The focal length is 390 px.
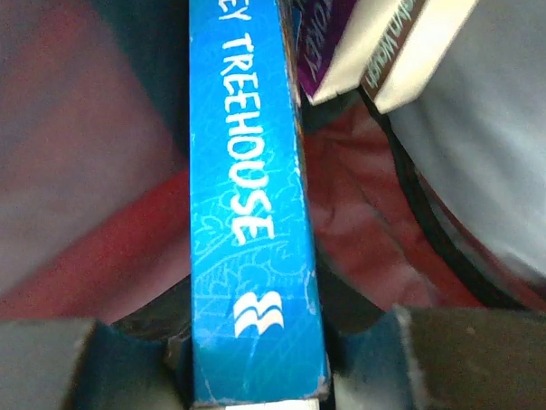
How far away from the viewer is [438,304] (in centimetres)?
22.2

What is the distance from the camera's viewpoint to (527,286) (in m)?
0.200

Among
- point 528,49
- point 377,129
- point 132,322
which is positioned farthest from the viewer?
point 377,129

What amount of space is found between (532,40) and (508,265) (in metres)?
0.115

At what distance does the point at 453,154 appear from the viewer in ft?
0.722

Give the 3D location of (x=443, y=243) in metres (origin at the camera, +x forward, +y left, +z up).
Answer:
(0.239, -0.104, -0.024)

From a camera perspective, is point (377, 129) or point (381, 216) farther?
point (377, 129)

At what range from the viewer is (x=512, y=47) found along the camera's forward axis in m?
0.158

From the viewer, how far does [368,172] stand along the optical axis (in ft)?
0.913

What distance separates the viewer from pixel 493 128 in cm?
18.6

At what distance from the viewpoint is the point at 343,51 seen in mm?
202

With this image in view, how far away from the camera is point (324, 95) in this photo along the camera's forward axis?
23.4 cm

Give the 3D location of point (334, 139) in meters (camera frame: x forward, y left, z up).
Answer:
(0.294, -0.047, 0.049)

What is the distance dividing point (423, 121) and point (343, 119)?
0.072 metres

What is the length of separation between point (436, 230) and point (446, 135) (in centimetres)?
6.0

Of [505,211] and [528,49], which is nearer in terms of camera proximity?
[528,49]

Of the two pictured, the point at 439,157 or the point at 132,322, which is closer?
the point at 132,322

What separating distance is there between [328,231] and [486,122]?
0.355ft

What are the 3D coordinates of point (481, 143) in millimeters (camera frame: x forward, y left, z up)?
(196, -105, 31)

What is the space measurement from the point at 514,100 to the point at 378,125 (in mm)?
119

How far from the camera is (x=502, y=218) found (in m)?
0.201

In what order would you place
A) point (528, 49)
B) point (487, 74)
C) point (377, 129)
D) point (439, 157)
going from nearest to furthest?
point (528, 49)
point (487, 74)
point (439, 157)
point (377, 129)

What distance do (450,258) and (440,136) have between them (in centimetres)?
7.3
